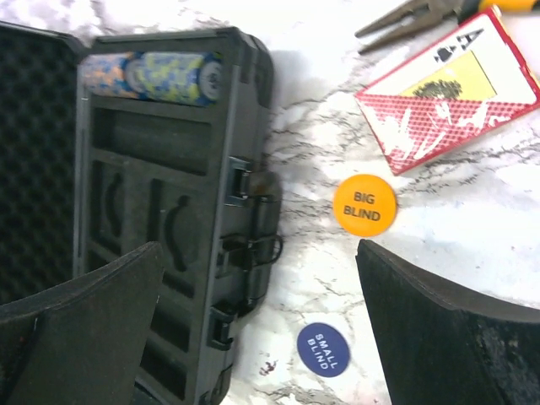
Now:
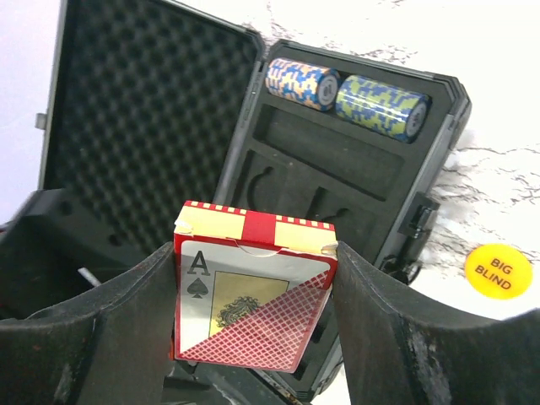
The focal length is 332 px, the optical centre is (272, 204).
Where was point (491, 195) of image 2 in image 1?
[323, 146]
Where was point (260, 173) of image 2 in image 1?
[111, 183]
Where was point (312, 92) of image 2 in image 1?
[120, 80]
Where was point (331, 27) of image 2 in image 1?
[152, 18]
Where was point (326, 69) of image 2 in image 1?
[131, 54]
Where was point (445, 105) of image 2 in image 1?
[231, 56]
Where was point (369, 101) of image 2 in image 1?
[163, 72]
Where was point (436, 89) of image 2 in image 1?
[222, 43]
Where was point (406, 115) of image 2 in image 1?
[194, 76]
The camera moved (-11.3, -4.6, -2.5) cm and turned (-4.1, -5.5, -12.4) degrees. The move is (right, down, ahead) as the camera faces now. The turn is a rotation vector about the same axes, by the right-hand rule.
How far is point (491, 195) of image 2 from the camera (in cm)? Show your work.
In image 1: (323, 146)
Lens distortion: small
With the camera's turn undone = (323, 146) rotated by (4.1, 5.5, 12.4) degrees = (371, 136)
Shift in x = 371 - 491 = -120 px
Pixels from centre = 371 - 272 = 99 px
Depth = (focal length × move right - pixels from centre × move ahead) / shift = (332 × (-11.3) - 99 × (-2.5)) / (-120) = (-3751.6 - (-247.5)) / (-120) = -3504.1 / (-120) = 29.2 cm
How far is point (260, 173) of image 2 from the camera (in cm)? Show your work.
In image 1: (111, 183)
Lens distortion: small
With the camera's turn undone = (111, 183) rotated by (4.1, 5.5, 12.4) degrees = (157, 131)
Shift in x = 157 - 260 = -103 px
Pixels from centre = 157 - 272 = -115 px
Depth = (focal length × move right - pixels from centre × move ahead) / shift = (332 × (-11.3) - (-115) × (-2.5)) / (-103) = (-3751.6 - 287.5) / (-103) = -4039.1 / (-103) = 39.2 cm
